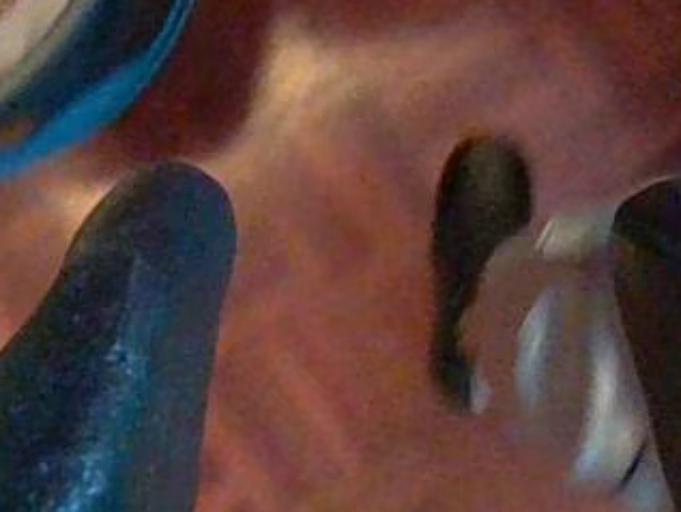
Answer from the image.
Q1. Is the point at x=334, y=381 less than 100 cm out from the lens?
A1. Yes.

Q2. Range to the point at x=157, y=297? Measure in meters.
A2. ~0.073 m.

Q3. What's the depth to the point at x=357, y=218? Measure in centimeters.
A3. ~62.8 cm.

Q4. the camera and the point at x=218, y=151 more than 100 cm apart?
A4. No.

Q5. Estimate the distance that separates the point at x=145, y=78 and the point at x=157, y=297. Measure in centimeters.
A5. ~40.1 cm.

